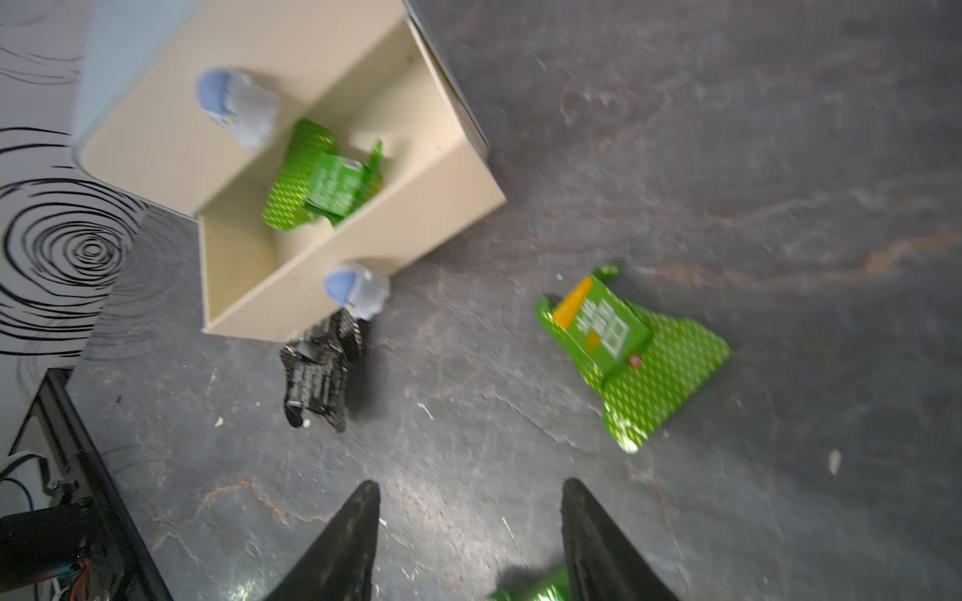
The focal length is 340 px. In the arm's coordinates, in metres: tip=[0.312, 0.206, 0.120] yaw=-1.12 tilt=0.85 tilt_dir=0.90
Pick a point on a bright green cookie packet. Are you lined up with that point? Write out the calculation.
Bright green cookie packet: at (646, 357)
Where the gripper would land if lowered straight down: (558, 447)
Error right in the picture ≈ 0.050 m
Error up in the picture ≈ 0.044 m
Picture right, in the arm's axes = (cos(yaw), sin(yaw)) = (cos(-1.12), sin(-1.12)) = (0.436, -0.900)
Picture up, in the arm's axes = (-sin(yaw), cos(yaw)) = (0.900, 0.436)
Move = error right × picture right + error up × picture up = 0.050 × (0.436, -0.900) + 0.044 × (0.900, 0.436) = (0.061, -0.026) m
New position = tip + move = (0.312, 0.206) + (0.061, -0.026) = (0.373, 0.180) m
Length of the move = √(0.061² + (-0.026)²) = 0.066 m
Lined up (within 0.02 m)? 0.066 ≥ 0.02, so no
